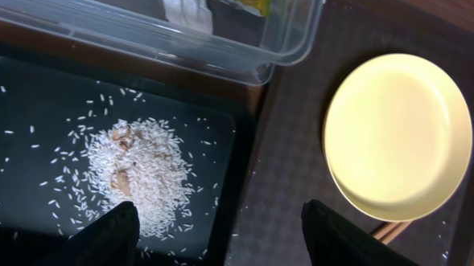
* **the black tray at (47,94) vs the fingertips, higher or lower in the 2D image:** higher
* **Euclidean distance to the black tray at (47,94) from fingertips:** 234 mm
